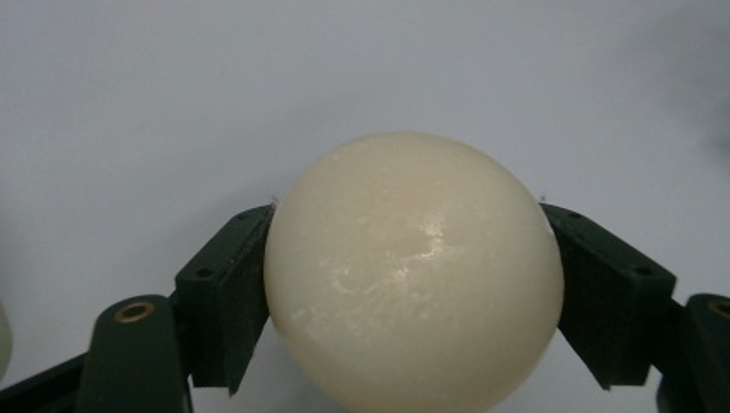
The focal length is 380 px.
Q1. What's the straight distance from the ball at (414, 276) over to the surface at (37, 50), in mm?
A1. 234 millimeters

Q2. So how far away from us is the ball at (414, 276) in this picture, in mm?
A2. 69 millimeters

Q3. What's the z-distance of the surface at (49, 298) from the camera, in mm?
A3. 132 millimeters

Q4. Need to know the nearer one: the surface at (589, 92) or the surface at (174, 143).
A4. the surface at (174, 143)

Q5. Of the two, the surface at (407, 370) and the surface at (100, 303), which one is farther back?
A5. the surface at (100, 303)

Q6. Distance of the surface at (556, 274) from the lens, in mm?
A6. 76 millimeters

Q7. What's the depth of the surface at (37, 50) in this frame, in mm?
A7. 190 millimeters

